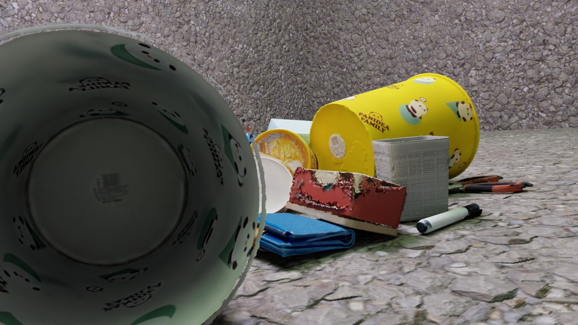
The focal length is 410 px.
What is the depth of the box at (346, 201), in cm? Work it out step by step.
Edges: (292, 185), (402, 212)
Actual span: about 15.5 cm
Span in pixels = sqrt((402 - 292)^2 + (212 - 185)^2) = 113 px
Distance = focal length * actual span / span in pixels = 410 * 15.5 / 113 = 56.2 cm
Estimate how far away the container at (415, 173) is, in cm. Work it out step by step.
Edges: (409, 136), (409, 221)
Actual span: about 12.4 cm
Span in pixels = 221 - 136 = 85 px
Distance = focal length * actual span / span in pixels = 410 * 12.4 / 85 = 59.8 cm
